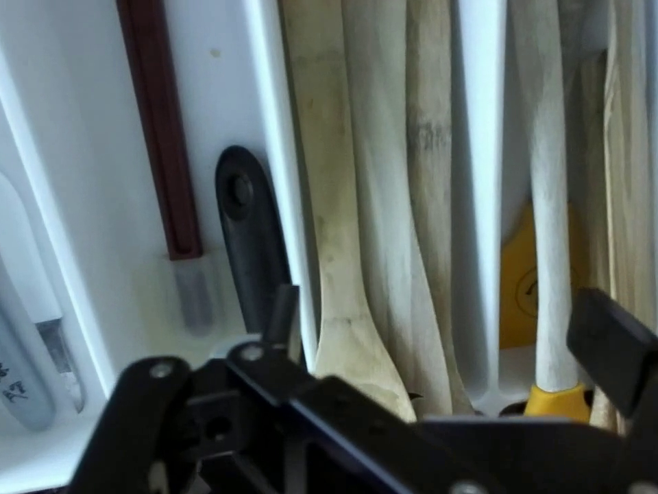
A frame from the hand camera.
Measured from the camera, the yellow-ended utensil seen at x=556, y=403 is 25.9 centimeters away.
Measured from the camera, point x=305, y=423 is 8.9 centimeters away.
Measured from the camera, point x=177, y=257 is 24.9 centimeters away.
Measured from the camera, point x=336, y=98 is 21.5 centimeters away.
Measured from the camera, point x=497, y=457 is 8.5 centimeters away.
